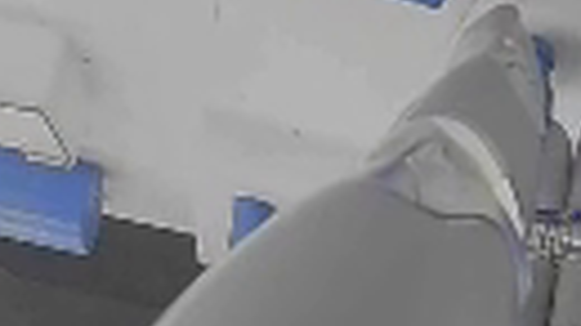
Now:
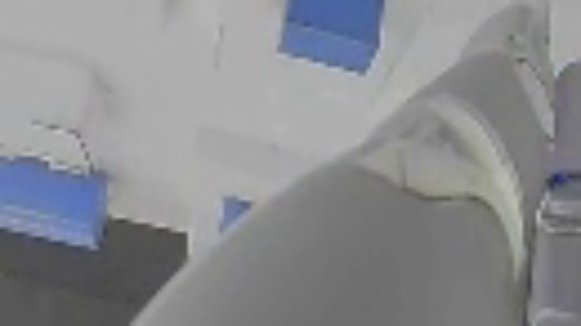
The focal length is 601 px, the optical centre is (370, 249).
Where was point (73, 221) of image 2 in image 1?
[60, 222]
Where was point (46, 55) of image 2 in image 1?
[4, 14]
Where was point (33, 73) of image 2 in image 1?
out of view
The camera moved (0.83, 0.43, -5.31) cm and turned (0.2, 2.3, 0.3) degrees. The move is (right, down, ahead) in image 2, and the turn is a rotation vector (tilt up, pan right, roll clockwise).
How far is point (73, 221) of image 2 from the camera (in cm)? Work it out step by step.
Same point in image 1: (60, 222)
Lens distortion: too large to triangulate
Depth ≈ 28.3 cm
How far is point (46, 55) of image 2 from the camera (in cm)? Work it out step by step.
Same point in image 1: (4, 14)
Lens distortion: too large to triangulate
Depth ≈ 19.4 cm
